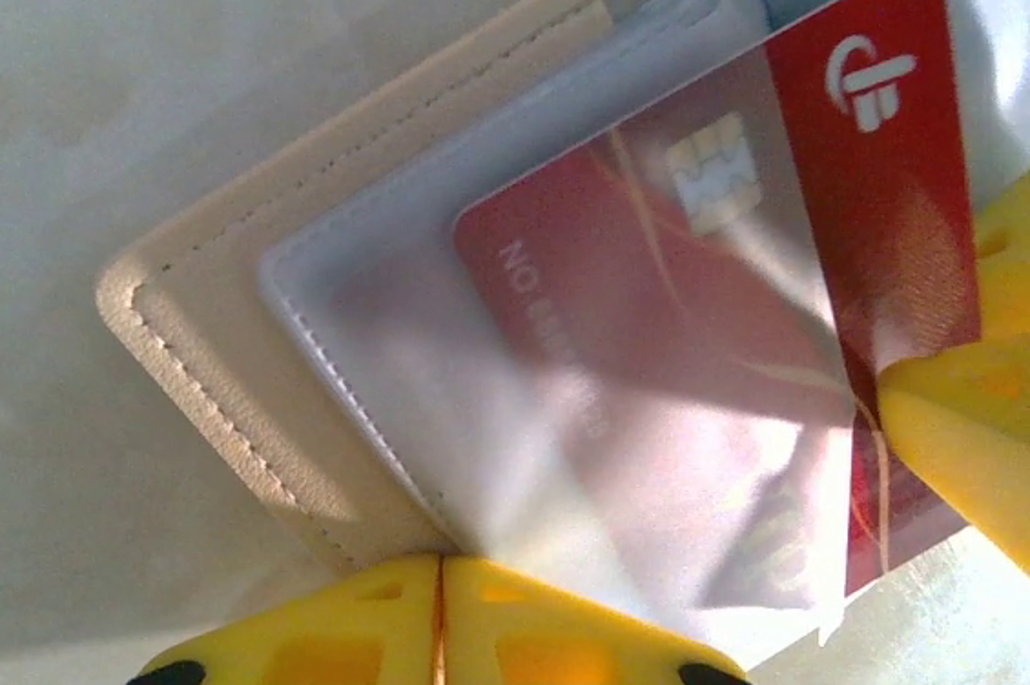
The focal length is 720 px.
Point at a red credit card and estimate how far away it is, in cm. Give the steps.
Location: (668, 276)
Edge pixels: (564, 449), (970, 227)
Span in pixels = √((970 − 564)² + (449 − 227)²) = 463 px
Physical span ≈ 5.2 cm
Distance from the camera = focal length × physical span / span in pixels = 720 × 5.2 / 463 = 8.1 cm
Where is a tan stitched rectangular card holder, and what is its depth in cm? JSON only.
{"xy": [181, 303], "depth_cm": 7.4}
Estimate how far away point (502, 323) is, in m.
0.077
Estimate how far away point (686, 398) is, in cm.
8.5
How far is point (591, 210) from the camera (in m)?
0.074
